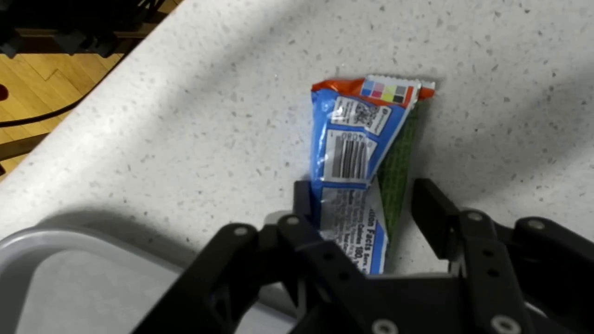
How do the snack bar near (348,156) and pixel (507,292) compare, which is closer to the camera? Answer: pixel (507,292)
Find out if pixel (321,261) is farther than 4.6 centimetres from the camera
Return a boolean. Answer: true
